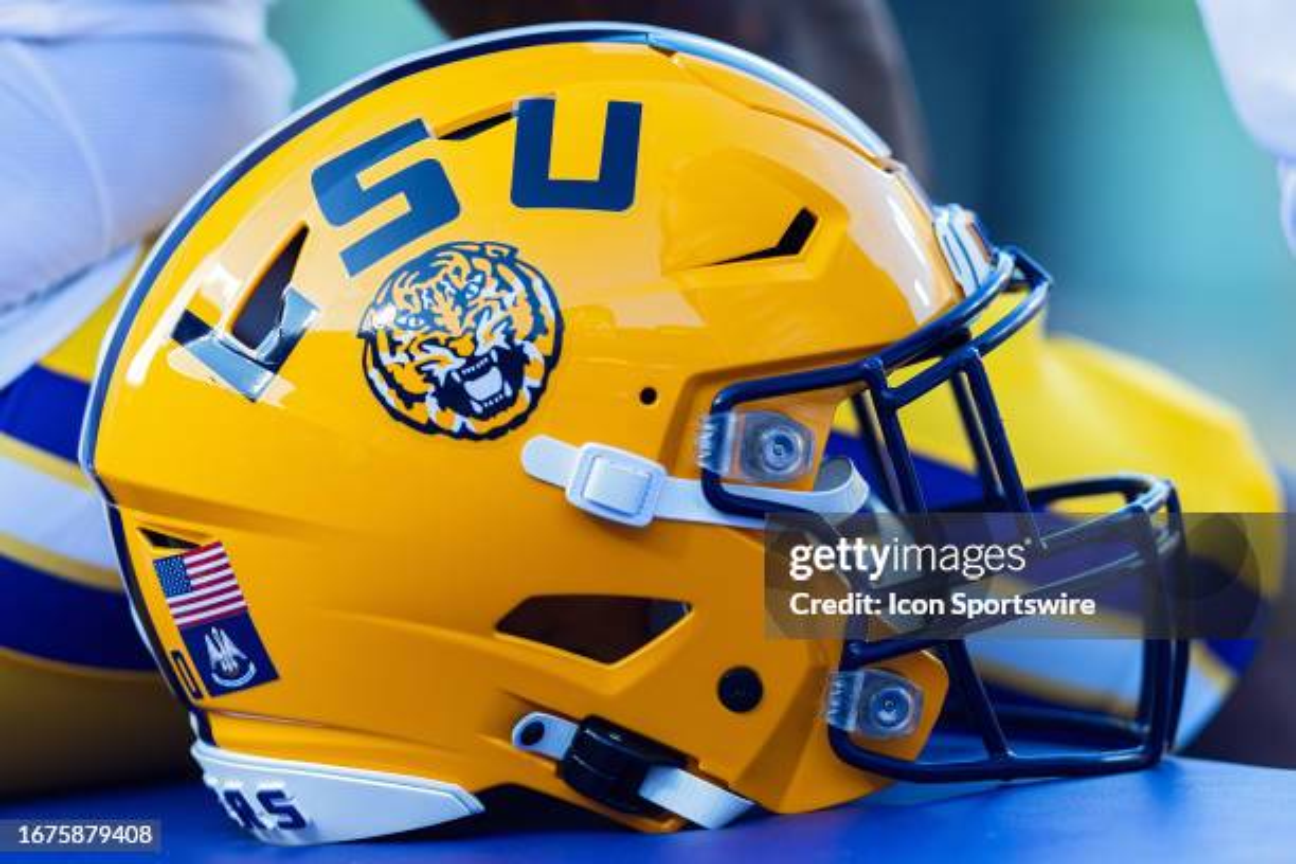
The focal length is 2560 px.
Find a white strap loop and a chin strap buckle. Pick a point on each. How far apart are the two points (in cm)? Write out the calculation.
White strap loop: at (657, 488), depth ≈ 76.3 cm
Chin strap buckle: at (625, 769), depth ≈ 78.3 cm
Difference across the image ≈ 8.7 cm
Depth difference = 78.3 - 76.3 = 2.0 cm
Straight-line distance = sqrt(difference across the image^2 + depth difference^2) = sqrt(8.7^2 + 2.0^2) = 8.9 cm
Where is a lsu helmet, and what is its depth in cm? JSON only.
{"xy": [555, 441], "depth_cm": 76.3}
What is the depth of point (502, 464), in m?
0.763
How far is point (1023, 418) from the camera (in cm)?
103.1
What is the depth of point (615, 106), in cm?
78.5
